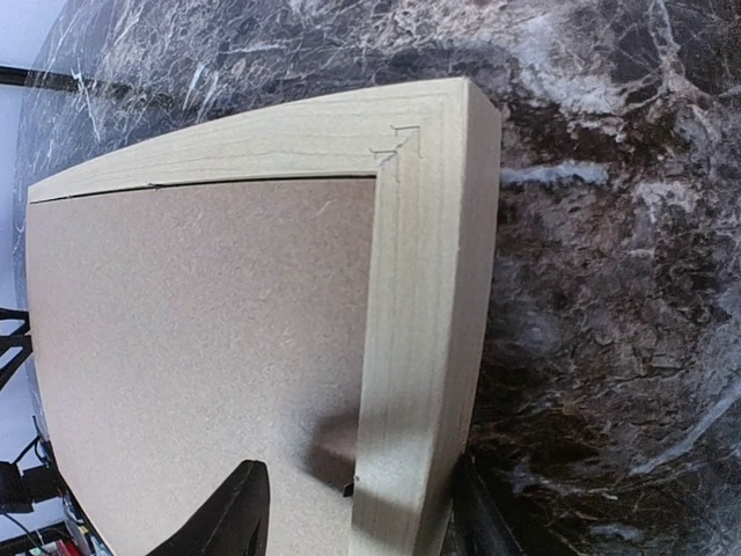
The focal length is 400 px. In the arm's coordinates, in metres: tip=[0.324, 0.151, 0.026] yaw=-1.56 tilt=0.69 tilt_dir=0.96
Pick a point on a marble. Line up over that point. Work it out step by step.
Marble: pixel (606, 434)
Where the gripper would land: (361, 479)
Gap right in the image ~ 0.057 m
Gap up in the image ~ 0.017 m
Image right, in the arm's axes = (cos(yaw), sin(yaw)) = (cos(-1.56), sin(-1.56)) = (0.011, -1.000)
Image up, in the arm's axes = (-sin(yaw), cos(yaw)) = (1.000, 0.011)
Move = gap right * image right + gap up * image up = 0.057 * (0.011, -1.000) + 0.017 * (1.000, 0.011) = (0.018, -0.057) m
Goal = tip + move = (0.324, 0.151) + (0.018, -0.057) = (0.342, 0.094) m
Distance to move = sqrt(0.018**2 + (-0.057)**2) = 0.060 m
Lined up before moving (within 0.02 m)? 0.060 >= 0.02, so no
